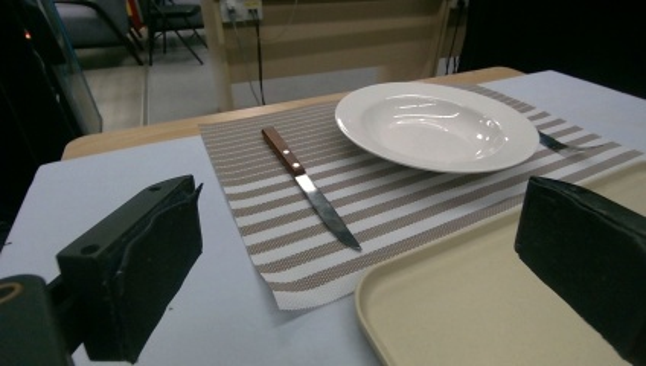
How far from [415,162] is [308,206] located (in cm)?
10.2

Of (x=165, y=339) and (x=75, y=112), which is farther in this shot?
(x=75, y=112)

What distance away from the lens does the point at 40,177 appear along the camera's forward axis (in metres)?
0.325

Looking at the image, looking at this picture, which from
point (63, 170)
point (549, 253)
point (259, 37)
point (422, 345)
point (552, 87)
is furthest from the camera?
point (259, 37)

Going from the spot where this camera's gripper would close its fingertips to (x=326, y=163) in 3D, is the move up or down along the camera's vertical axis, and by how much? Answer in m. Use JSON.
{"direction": "up", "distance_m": 0.028}

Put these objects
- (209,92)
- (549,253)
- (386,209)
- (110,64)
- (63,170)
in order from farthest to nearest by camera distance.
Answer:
(110,64) > (209,92) > (63,170) > (386,209) > (549,253)

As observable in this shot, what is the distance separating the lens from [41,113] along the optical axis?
1.065m

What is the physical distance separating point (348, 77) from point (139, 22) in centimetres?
228.0

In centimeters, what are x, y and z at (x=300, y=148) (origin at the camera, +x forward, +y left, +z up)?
(37.6, 2.5, 3.9)

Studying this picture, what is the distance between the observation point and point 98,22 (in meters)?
2.606

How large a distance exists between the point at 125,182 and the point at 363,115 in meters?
0.260

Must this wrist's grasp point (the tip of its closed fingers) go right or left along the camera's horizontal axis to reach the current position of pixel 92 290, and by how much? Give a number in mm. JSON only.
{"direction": "left", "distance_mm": 50}

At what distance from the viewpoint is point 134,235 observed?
0.217ft

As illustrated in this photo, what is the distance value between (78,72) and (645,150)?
1.946m

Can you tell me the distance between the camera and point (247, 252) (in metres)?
0.250

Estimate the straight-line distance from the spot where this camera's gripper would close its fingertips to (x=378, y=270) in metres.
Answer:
0.124

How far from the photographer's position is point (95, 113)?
163.4 centimetres

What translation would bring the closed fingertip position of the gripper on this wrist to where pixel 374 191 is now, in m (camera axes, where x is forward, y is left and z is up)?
(0.199, -0.039, 0.000)

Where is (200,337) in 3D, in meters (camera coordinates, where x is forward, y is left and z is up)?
(0.196, 0.073, -0.092)

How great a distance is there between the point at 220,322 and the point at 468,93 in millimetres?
390

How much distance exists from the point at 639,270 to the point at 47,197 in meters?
0.391

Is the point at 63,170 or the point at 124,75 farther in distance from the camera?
the point at 124,75

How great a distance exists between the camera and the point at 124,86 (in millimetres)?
2517

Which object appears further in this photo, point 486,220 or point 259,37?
point 259,37

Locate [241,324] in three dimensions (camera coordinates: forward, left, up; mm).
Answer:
(204, 50, -87)

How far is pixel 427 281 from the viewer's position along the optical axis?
228 millimetres

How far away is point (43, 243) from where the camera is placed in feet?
0.834
